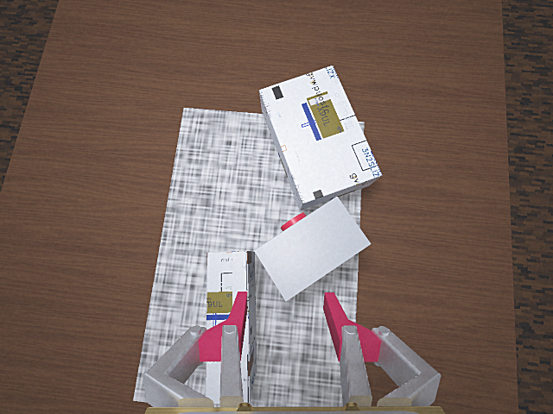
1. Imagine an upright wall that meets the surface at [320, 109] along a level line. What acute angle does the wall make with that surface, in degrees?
90°
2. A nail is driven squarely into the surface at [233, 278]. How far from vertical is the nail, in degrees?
0°
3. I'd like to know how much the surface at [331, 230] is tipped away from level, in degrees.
0°
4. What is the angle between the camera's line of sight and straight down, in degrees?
10°
